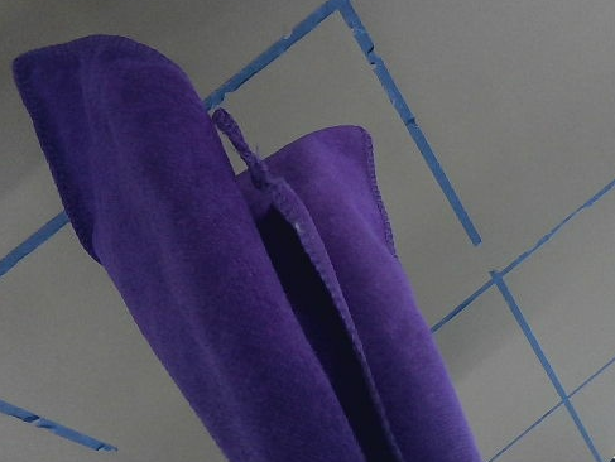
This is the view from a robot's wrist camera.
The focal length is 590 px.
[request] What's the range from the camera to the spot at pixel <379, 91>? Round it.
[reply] About 46 cm.
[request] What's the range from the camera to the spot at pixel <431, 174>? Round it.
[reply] About 53 cm.
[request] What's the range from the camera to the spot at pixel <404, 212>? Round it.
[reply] About 55 cm.
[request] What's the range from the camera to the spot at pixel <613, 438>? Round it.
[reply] About 115 cm.
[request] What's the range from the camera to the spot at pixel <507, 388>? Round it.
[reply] About 83 cm.
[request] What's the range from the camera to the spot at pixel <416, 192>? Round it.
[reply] About 54 cm.
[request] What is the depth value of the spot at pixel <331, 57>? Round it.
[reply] About 42 cm.
